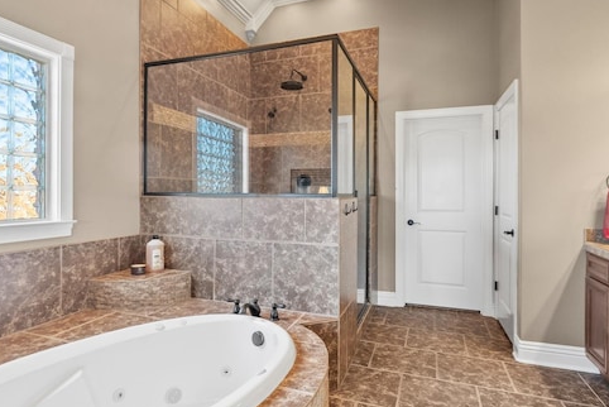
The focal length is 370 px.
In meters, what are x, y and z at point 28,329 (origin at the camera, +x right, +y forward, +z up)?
(-1.50, 1.93, -0.68)

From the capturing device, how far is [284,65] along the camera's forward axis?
10.1 feet

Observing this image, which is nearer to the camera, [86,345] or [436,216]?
[86,345]

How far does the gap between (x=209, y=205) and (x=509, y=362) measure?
2.44m

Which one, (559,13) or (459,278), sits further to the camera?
(459,278)

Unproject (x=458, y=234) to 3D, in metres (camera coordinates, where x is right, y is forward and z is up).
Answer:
(1.57, 3.88, -0.32)

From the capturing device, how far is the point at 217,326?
202 cm

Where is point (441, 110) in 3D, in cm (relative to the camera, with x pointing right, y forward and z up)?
(138, 378, 94)

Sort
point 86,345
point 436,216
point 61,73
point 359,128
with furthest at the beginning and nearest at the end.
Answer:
point 436,216 > point 359,128 > point 61,73 > point 86,345

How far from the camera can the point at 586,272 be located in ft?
8.54

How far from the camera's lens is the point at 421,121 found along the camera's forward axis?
3.94 metres

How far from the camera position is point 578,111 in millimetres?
2602

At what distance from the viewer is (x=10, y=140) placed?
75.3 inches

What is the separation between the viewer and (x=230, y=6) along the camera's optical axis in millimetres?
3857

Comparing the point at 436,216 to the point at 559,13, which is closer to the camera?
the point at 559,13

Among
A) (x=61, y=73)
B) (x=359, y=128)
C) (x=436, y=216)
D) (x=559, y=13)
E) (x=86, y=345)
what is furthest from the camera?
(x=436, y=216)

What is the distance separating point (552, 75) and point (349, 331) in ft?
7.48

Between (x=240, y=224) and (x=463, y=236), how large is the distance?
2492 millimetres

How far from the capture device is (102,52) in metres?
2.39

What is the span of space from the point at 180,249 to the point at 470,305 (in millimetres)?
2968

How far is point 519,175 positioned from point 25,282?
3.27 meters

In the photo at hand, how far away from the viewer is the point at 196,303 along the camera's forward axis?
2.41m

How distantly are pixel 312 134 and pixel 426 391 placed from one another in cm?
196
